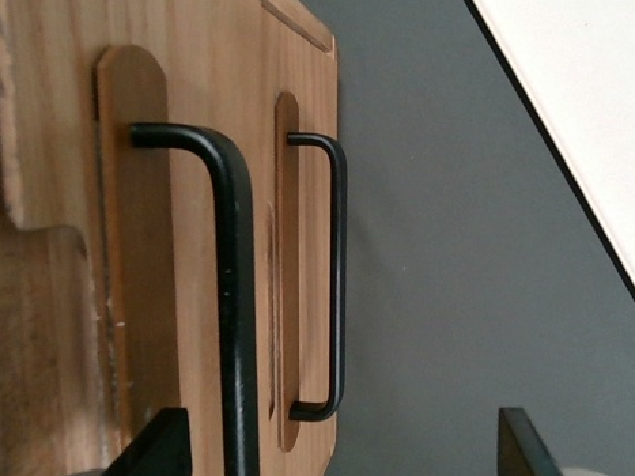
- Point <151, 45> further away than point <290, 408>?
= No
- Point <40, 104> further away than point <307, 27>?
= No
- Point <44, 284> further away than point <601, 415>?
= No
